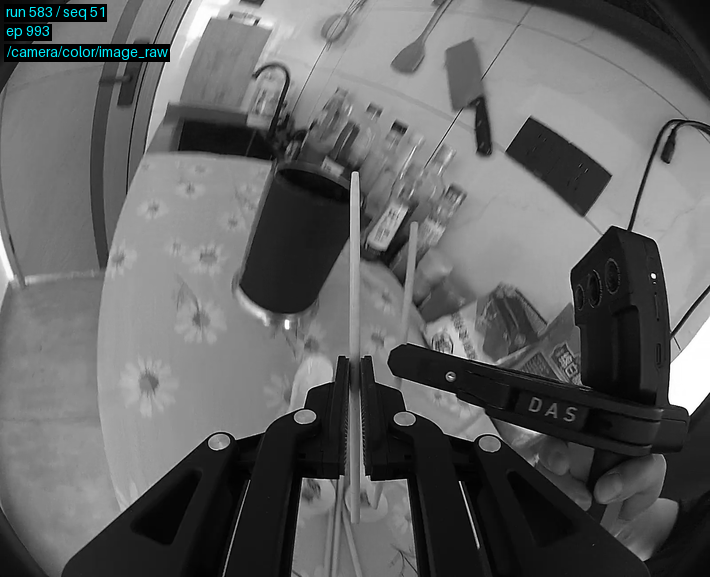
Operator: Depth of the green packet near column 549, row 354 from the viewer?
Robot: 12.4 inches
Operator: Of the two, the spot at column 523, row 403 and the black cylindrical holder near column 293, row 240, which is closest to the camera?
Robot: the spot at column 523, row 403
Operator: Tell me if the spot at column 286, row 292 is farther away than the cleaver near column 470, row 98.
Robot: no
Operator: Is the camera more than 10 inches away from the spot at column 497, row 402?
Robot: no
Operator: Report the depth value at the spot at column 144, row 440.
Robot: 6.2 inches
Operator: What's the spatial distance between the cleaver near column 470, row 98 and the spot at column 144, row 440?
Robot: 26.7 inches
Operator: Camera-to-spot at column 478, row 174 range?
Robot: 16.7 inches
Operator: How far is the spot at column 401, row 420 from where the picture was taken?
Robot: 3.1 inches
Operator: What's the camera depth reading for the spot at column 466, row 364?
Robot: 4.9 inches
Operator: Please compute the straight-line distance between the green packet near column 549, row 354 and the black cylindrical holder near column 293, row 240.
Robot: 14.5 inches
